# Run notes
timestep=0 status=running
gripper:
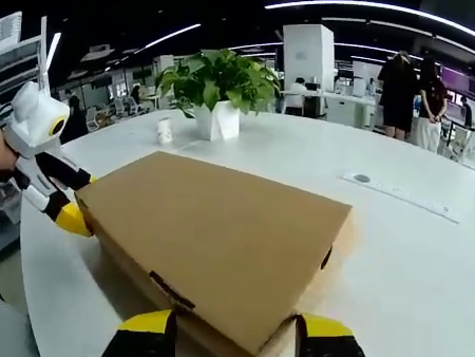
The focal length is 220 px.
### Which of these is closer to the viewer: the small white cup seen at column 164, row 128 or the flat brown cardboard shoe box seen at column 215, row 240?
The flat brown cardboard shoe box.

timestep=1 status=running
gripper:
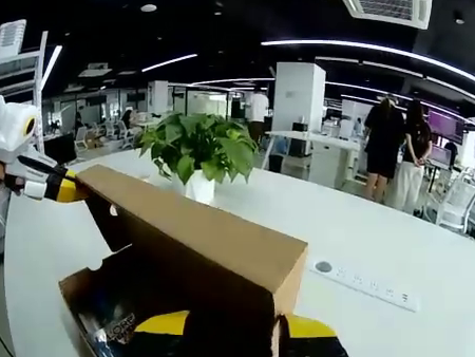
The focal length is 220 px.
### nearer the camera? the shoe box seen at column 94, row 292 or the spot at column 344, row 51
The shoe box seen at column 94, row 292.

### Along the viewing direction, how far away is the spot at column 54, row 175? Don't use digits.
Twenty-two centimetres.

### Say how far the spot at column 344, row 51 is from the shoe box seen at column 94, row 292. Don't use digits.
Five hundred fifty-eight centimetres.

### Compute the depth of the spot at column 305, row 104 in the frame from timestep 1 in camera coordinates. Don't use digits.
Five hundred nineteen centimetres.

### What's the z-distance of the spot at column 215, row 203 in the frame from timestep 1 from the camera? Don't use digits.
Seventy-five centimetres.

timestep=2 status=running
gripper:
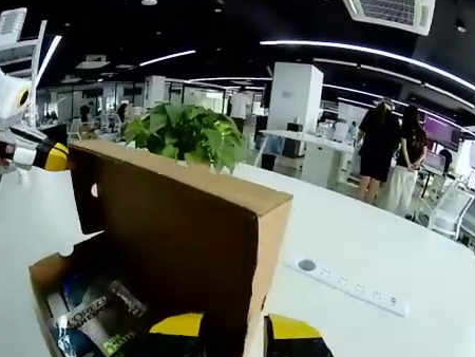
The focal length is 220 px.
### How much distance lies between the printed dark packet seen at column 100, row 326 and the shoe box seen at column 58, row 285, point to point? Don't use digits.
Sixteen centimetres.

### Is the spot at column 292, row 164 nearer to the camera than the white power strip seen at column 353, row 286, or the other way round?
The white power strip seen at column 353, row 286.

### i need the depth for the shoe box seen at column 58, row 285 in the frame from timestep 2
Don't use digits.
Twenty-four centimetres.

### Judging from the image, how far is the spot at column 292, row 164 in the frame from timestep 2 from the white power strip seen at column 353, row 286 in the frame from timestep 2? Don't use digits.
Four hundred twelve centimetres.

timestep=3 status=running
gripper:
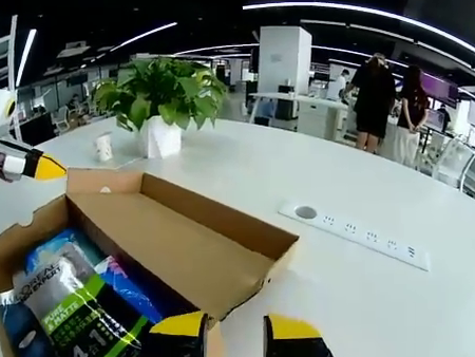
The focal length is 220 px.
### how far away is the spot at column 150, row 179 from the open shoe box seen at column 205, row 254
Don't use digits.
Twenty-one centimetres.

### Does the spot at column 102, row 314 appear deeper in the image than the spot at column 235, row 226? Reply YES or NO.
NO.

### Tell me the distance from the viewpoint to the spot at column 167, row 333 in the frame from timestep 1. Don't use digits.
Seven centimetres.

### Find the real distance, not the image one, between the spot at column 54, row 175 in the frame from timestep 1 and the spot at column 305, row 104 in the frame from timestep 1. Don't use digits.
Five hundred sixty-five centimetres.

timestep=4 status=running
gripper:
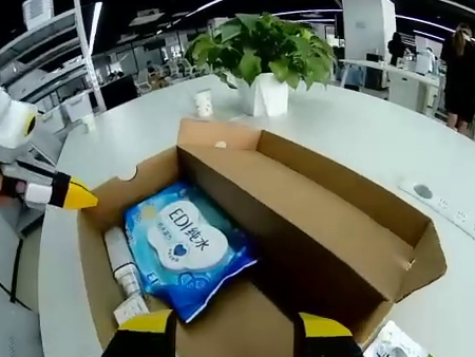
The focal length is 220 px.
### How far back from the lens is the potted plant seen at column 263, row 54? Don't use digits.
Forty-eight centimetres.

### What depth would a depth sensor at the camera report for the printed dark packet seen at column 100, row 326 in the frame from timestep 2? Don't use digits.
Seventeen centimetres.

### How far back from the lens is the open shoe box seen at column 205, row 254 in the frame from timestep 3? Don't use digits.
Twenty-two centimetres.

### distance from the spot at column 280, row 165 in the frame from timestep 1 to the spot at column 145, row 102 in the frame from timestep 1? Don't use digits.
Four hundred seventy-eight centimetres.

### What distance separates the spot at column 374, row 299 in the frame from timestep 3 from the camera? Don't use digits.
Twenty-one centimetres.

